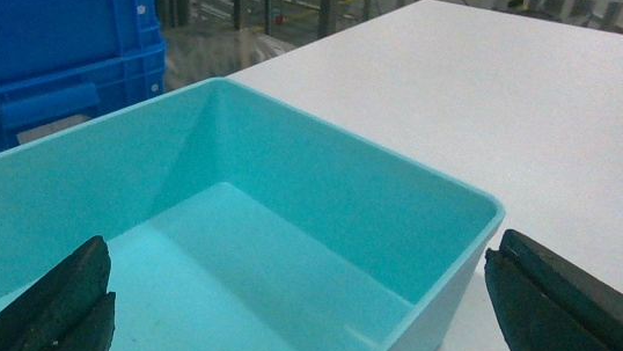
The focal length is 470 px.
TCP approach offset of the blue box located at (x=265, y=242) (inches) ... 7.5
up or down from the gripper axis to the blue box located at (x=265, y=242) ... down
